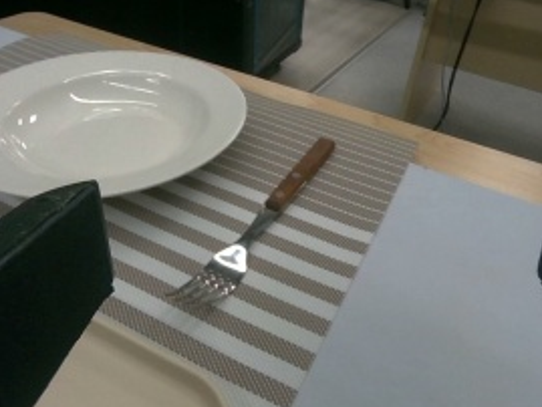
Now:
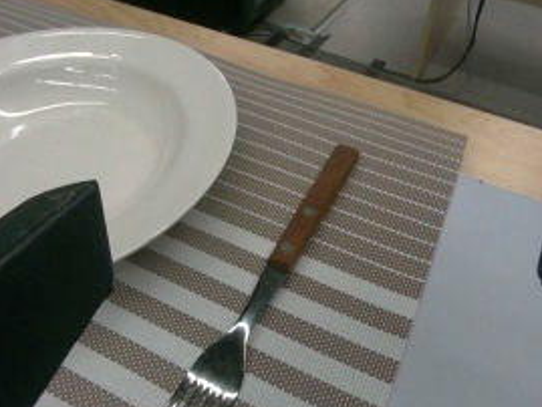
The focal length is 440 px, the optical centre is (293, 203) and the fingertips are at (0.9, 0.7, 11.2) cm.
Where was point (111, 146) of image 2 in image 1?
[151, 129]
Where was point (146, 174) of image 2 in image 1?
[176, 147]
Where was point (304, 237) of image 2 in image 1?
[292, 190]
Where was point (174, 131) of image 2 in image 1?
[198, 122]
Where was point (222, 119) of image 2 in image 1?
[234, 114]
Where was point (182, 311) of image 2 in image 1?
[200, 231]
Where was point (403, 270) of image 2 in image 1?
[364, 216]
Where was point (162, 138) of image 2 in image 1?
[189, 126]
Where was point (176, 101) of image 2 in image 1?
[202, 103]
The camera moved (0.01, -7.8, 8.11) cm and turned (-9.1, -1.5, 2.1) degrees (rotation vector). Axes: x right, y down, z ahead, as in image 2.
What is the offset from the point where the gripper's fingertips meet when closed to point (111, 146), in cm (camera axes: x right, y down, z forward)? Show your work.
In image 1: (151, 129)
Lens distortion: small
Without the rotation = (151, 129) rotated by (9.1, 1.5, -2.1) degrees = (154, 61)
Parallax in y = 61 - 146 = -85 px
Pixels from centre = 61 - 203 = -142 px
Depth = (focal length × move down - pixels from centre × move ahead) / parallax = (440 × (-7.8) - (-142) × 8.11) / (-85) = (-3432 - (-1151.62)) / (-85) = -2280.38 / (-85) = 26.8 cm
Right of the camera = (x - centre x) × depth / focal length = (111 - 293) × 26.8 / 440 = -11.1 cm
Down from the camera = (y - centre y) × depth / focal length = (146 - 203) × 26.8 / 440 = -3.5 cm
From the fingertips = (right, down, depth) - fingertips = (-11.1, -3.5, 26.8) - (0.9, 0.7, 11.2) = (-12.0, -4.2, 15.6) cm
Between the fingers? no
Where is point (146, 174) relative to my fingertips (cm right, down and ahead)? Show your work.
In image 1: (176, 147)
Lens distortion: small
Without the rotation = (176, 147) rotated by (9.1, 1.5, -2.1) degrees = (181, 79)
Parallax in y = 79 - 174 = -95 px
Pixels from centre = 79 - 203 = -124 px
Depth = (focal length × move down - pixels from centre × move ahead) / parallax = (440 × (-7.8) - (-124) × 8.11) / (-95) = (-3432 - (-1005.64)) / (-95) = -2426.36 / (-95) = 25.5 cm
Right of the camera = (x - centre x) × depth / focal length = (146 - 293) × 25.5 / 440 = -8.5 cm
Down from the camera = (y - centre y) × depth / focal length = (174 - 203) × 25.5 / 440 = -1.7 cm
From the fingertips = (right, down, depth) - fingertips = (-8.5, -1.7, 25.5) - (0.9, 0.7, 11.2) = (-9.4, -2.4, 14.3) cm
Between the fingers? no
